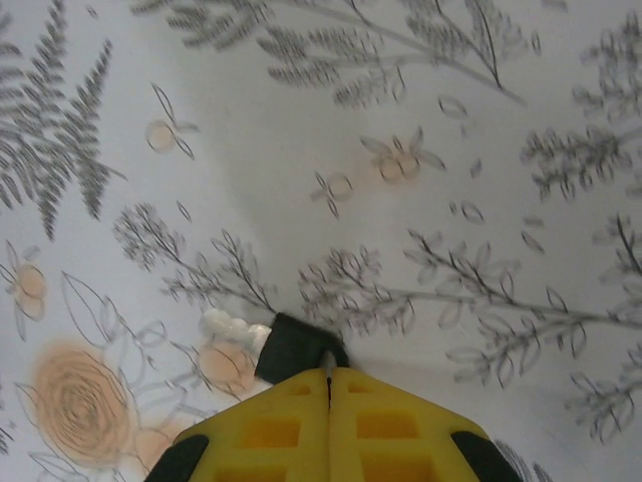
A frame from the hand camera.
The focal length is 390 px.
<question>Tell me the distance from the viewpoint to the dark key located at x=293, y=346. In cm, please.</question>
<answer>9.9</answer>
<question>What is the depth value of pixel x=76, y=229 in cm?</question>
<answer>11.7</answer>
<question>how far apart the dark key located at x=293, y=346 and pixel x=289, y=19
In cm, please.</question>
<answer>8.0</answer>
